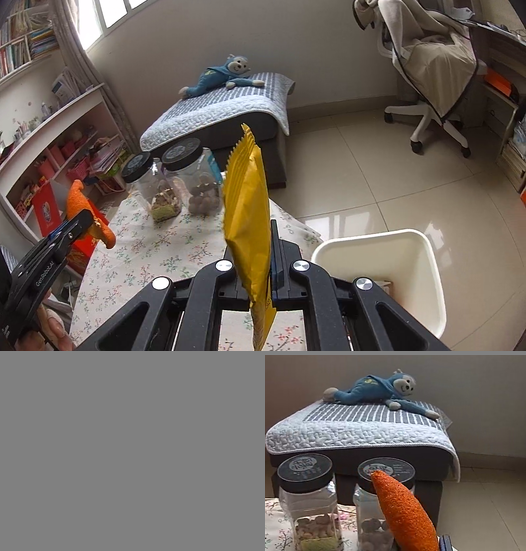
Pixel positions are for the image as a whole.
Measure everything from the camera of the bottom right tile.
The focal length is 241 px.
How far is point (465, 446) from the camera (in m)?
1.323
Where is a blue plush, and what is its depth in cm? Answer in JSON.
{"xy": [371, 390], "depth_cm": 85.3}
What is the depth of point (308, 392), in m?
1.059
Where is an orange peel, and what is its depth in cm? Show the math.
Location: (407, 527)
Opposite edges: (396, 544), (434, 526)
Apparent span = sqrt((434 - 396)**2 + (544 - 526)**2) = 42 px
Physical span ~ 2.0 cm
Depth = focal length * physical span / apparent span = 241 * 2.0 / 42 = 11.5 cm
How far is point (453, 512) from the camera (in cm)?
99.0
